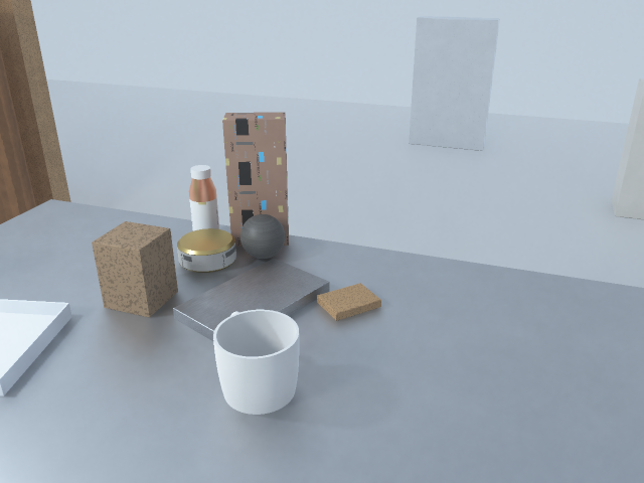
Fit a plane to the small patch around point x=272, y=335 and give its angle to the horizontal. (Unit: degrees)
About 87°

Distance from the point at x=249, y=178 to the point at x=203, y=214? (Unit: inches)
About 4 in

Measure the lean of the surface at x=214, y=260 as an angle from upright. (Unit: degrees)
About 0°

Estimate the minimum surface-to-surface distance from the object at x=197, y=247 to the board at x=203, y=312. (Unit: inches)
About 2 in

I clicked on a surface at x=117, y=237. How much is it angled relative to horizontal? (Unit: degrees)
About 0°

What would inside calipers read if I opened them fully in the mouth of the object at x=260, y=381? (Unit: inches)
About 3 in

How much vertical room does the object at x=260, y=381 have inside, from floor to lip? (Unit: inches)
About 3 in

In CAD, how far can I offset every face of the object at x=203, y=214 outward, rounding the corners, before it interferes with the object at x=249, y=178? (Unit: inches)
About 1 in

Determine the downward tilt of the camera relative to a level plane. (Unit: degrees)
About 26°

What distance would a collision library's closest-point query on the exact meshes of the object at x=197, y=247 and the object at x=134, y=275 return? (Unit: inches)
About 2 in

